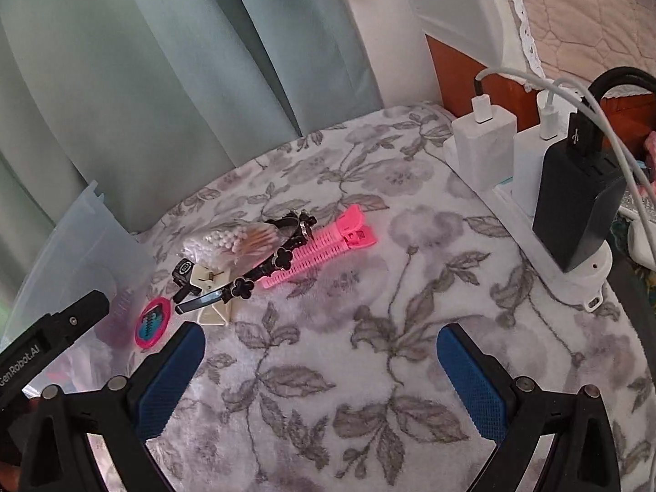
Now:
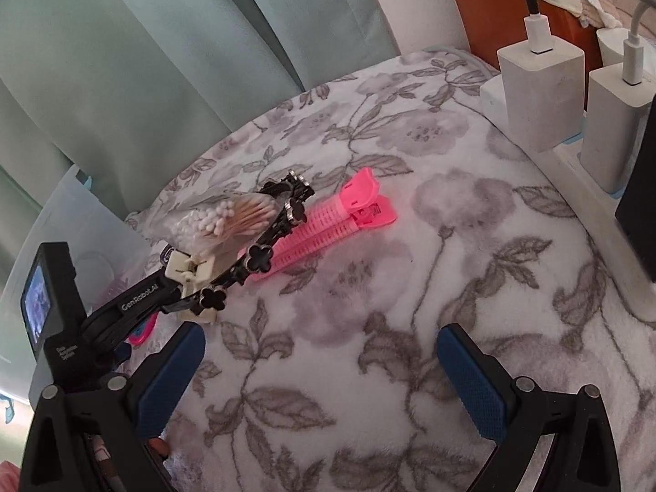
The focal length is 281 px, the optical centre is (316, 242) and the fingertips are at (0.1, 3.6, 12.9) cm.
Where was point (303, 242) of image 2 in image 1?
[305, 258]
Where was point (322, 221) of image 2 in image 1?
[322, 241]
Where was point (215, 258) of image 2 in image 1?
[230, 271]
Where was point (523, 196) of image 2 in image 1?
[469, 223]
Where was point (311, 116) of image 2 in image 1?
[307, 159]
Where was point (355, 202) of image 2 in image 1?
[346, 228]
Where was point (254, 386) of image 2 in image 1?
[267, 368]
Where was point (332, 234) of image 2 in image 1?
[328, 252]
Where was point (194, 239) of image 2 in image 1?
[215, 254]
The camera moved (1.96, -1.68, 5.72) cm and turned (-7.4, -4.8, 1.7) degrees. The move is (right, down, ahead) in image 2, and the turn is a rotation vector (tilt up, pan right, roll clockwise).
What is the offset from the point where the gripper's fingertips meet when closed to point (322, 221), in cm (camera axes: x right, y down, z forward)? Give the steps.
Same point in image 1: (322, 241)
Lens distortion: small
Corrected for the turn = (322, 241) rotated by (7.4, 4.8, -1.7) degrees = (345, 204)
Parallax in x = 345 - 322 = 23 px
Pixels from centre = 345 - 316 = 29 px
Depth = (focal length * move right - pixels from centre * move ahead) / parallax = (281 * 1.96 - 29 * 5.72) / 23 = (550.76 - 165.88) / 23 = 384.88 / 23 = 16.7 cm
Right of the camera = (x - centre x) * depth / focal length = (322 - 316) * 16.7 / 281 = 0.4 cm
Down from the camera = (y - centre y) * depth / focal length = (221 - 242) * 16.7 / 281 = -1.2 cm
From the fingertips = (right, down, depth) - fingertips = (0.4, -1.2, 16.7) - (0.1, 3.6, 12.9) = (0.3, -4.8, 3.8) cm
Between the fingers? no
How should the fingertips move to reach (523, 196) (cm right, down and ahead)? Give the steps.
Same point in image 1: (469, 223)
Lens distortion: too large to triangulate
Depth ~ 12.4 cm
Right of the camera ~ 11.5 cm
Down from the camera ~ -2.6 cm
From the fingertips = (right, down, depth) - fingertips = (11.5, -2.6, 12.4) - (0.1, 3.6, 12.9) = (11.4, -6.2, -0.5) cm
Between the fingers? no
